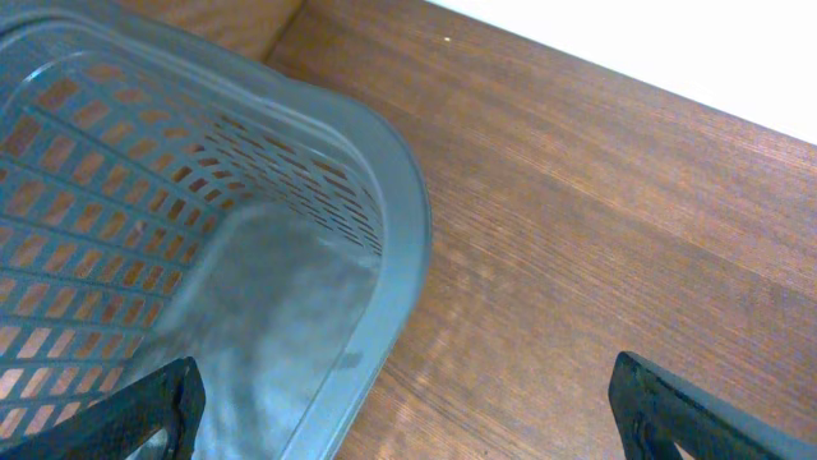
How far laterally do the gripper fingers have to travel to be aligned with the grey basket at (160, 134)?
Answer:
Left 21.1cm.
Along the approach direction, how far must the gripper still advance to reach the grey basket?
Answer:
Roughly 27.5cm.
